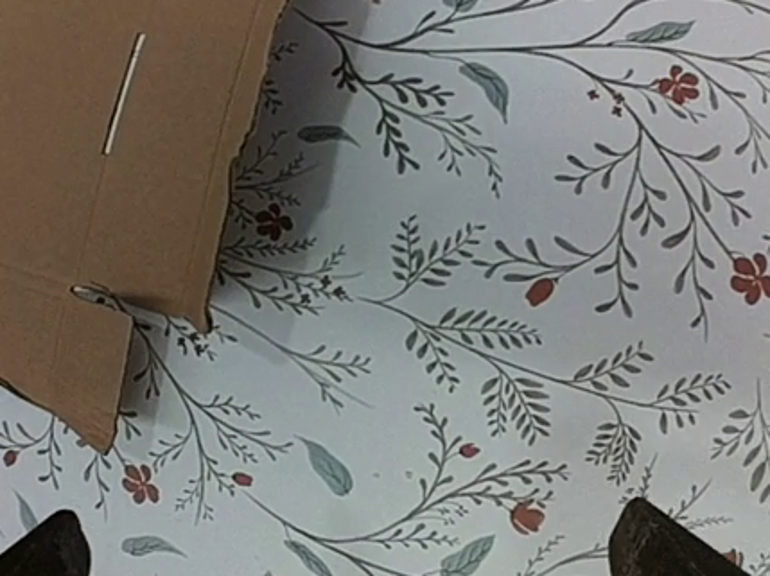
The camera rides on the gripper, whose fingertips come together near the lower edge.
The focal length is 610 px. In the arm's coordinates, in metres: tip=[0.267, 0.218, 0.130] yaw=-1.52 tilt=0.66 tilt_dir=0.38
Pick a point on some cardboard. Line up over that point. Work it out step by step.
Cardboard: at (9, 119)
Spot straight below the gripper: (432, 442)
Offset right in the picture ≈ -0.206 m
Offset up in the picture ≈ 0.150 m
Picture right, in the arm's axes = (cos(yaw), sin(yaw)) = (cos(-1.52), sin(-1.52)) = (0.051, -0.999)
Picture up, in the arm's axes = (-sin(yaw), cos(yaw)) = (0.999, 0.051)
Move = offset right · picture right + offset up · picture up = -0.206 · (0.051, -0.999) + 0.150 · (0.999, 0.051) = (0.139, 0.213) m
New position = tip + move = (0.267, 0.218) + (0.139, 0.213) = (0.406, 0.431) m
Distance to move = √(0.139² + 0.213²) = 0.254 m
Lined up to begin with (within 0.02 m)? 0.254 ≥ 0.02, so no
